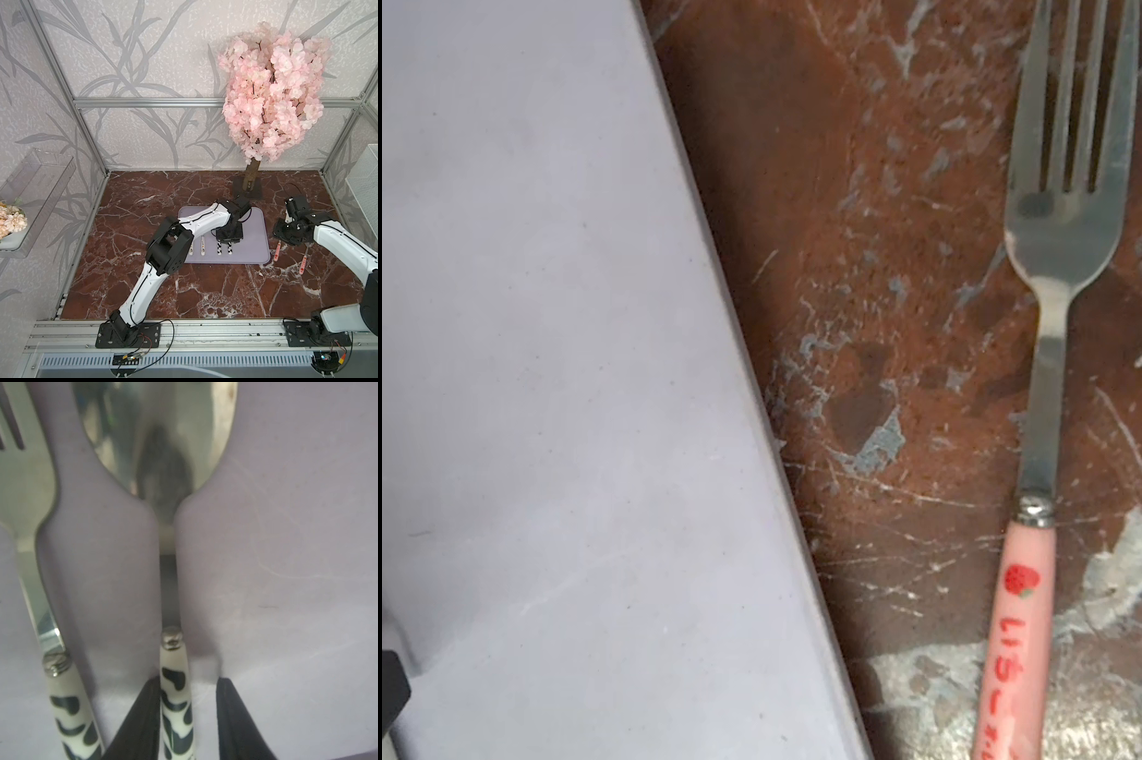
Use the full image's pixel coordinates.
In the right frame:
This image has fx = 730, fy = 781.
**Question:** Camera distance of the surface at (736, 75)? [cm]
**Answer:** approximately 17.7 centimetres

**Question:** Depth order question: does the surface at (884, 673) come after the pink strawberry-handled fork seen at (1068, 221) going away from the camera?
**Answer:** yes

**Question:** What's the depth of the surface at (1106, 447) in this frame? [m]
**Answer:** approximately 0.156 metres

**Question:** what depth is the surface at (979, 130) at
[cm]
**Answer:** approximately 16.0 centimetres

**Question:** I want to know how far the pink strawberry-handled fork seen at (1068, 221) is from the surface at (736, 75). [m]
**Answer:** approximately 0.082 metres

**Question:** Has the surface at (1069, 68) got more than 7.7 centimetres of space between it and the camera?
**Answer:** yes

